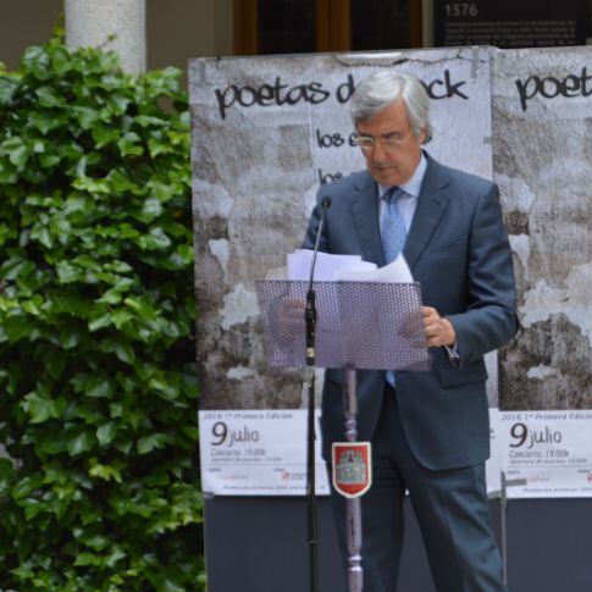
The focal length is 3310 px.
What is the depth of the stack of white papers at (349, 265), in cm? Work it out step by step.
Edge pixels: (286, 266), (409, 268)
Physical span ~ 30.2 cm
Apparent span = sqrt((409 - 286)**2 + (268 - 266)**2) = 123 px
Distance = focal length * physical span / apparent span = 3310 * 30.2 / 123 = 812.7 cm
